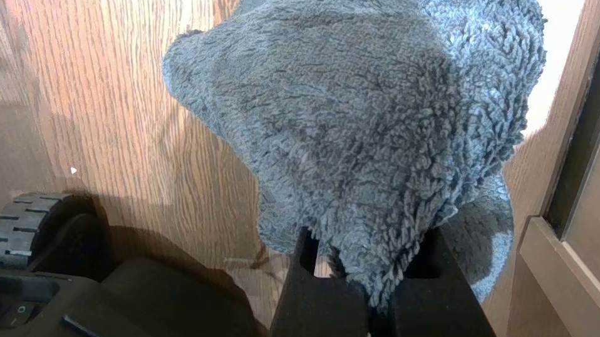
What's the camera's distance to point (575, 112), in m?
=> Maybe 0.438 m.
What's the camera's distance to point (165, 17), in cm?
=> The depth is 43.1 cm.
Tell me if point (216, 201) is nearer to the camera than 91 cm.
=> Yes.
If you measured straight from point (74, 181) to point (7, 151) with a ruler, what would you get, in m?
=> About 0.084 m apart.
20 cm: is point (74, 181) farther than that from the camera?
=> Yes.
